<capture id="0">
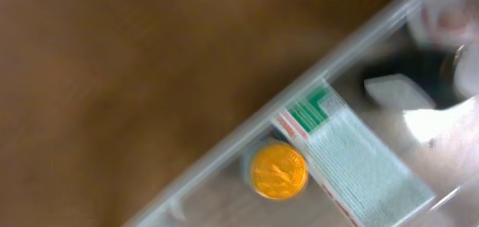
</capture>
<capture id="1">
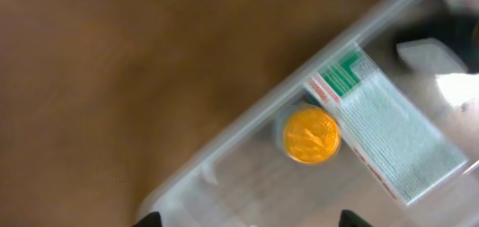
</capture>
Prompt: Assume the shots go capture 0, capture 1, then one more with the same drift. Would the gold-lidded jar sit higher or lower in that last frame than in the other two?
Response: Higher

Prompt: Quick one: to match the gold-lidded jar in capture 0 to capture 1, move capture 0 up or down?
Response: Up

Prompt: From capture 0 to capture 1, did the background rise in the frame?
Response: Yes

